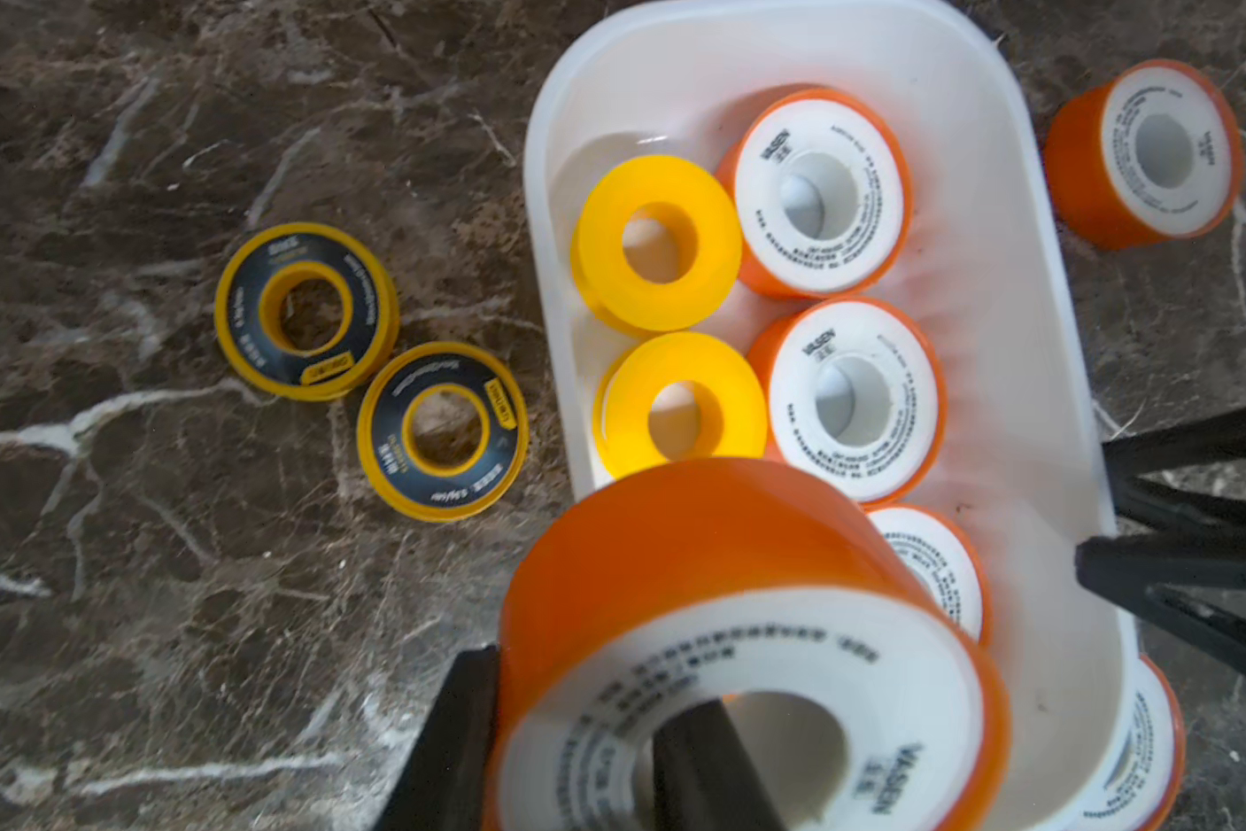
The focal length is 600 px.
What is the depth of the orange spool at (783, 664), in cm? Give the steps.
Real span ≈ 6.8 cm
Edges: (499, 664), (994, 664)
Apparent span = 994 - 499 = 495 px
Distance = focal length · real span / apparent span = 600 · 6.8 / 495 = 8.2 cm
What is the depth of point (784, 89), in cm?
21.6
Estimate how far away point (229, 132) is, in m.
0.213
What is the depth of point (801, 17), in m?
0.184
